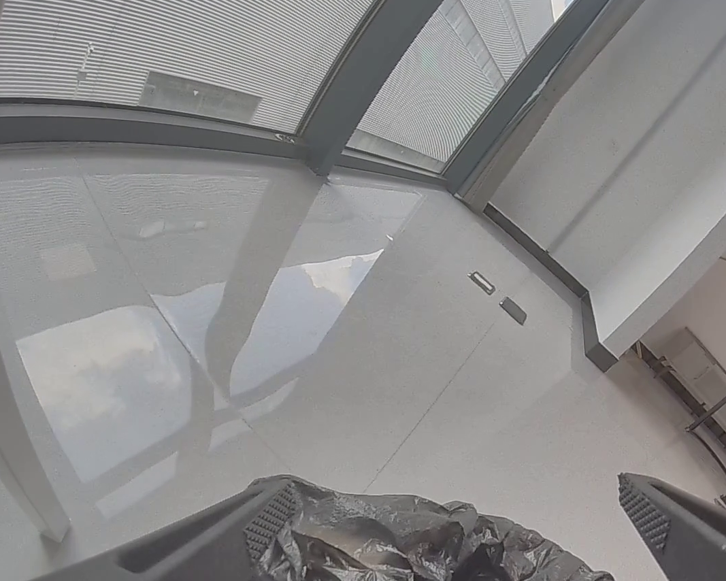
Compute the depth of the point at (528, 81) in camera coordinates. 201.5 cm.
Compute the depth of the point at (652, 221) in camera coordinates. 196.8 cm.
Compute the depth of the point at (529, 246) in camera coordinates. 249.0 cm.
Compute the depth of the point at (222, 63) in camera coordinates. 85.4 cm.
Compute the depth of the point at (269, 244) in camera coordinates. 76.8 cm.
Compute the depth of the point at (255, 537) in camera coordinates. 7.5 cm.
